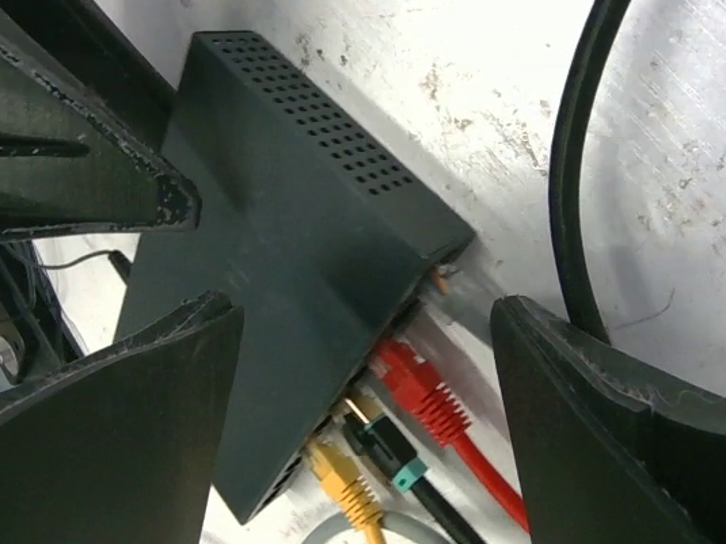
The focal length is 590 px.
Can you tell me which way the gripper should slide sideways to avoid the red plug at (x=422, y=392)?
A. left B. right
A

How must the teal clip at (x=409, y=475) translate in the camera frame (left/right, up/down, forward/back) to arrive where the red plug at (x=422, y=392) is?
A. right by 0.003 metres, down by 0.030 metres, back by 0.017 metres B. right by 0.003 metres, up by 0.030 metres, back by 0.017 metres
B

is the switch at (x=280, y=247) on the left of the claw?
A. Yes B. No
A

Would moving the gripper ahead by 0.054 metres carry its fingertips past the switch at (x=280, y=247)?
A. Yes B. No
A

